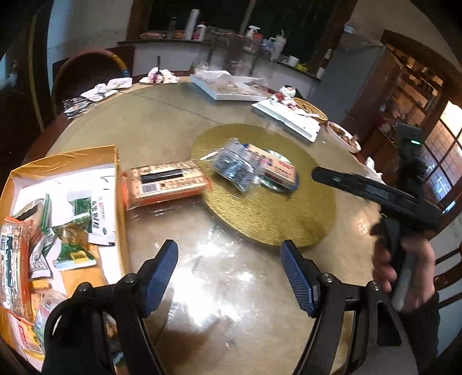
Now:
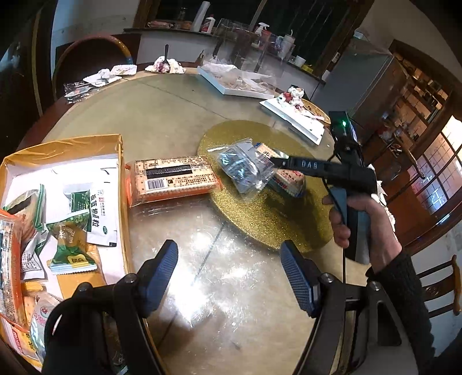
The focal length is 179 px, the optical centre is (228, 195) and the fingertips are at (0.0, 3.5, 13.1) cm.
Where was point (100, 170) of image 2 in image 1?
[100, 178]
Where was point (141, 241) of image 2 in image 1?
[139, 240]
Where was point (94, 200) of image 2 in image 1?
[95, 206]
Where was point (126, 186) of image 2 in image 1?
[122, 192]
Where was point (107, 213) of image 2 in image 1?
[107, 216]
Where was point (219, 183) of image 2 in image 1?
[210, 184]
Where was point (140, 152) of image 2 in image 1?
[136, 160]
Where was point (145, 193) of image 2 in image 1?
[139, 196]
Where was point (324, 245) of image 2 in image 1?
[323, 238]
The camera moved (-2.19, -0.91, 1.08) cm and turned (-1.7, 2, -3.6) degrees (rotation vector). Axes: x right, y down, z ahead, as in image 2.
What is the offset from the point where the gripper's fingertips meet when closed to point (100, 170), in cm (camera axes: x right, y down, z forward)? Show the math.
In image 1: (100, 178)
Lens distortion: too large to triangulate
Depth: about 19.2 cm
Right of the camera: about -17.2 cm
Down from the camera: about -3.4 cm
Offset = (right, down, depth) - fingertips = (-17.2, -3.4, 19.2) - (0.0, 3.5, 13.1) = (-17.2, -6.9, 6.1) cm
Would closing now pinch that exact spot? no
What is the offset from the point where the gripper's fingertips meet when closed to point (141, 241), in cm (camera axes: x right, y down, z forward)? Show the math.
In image 1: (139, 240)
Lens distortion: too large to triangulate
Depth: about 20.1 cm
Right of the camera: about -11.0 cm
Down from the camera: about 5.8 cm
Offset = (right, down, depth) - fingertips = (-11.0, 5.8, 20.1) - (0.0, 3.5, 13.1) = (-11.0, 2.3, 7.0) cm
Would closing now pinch that exact spot? no
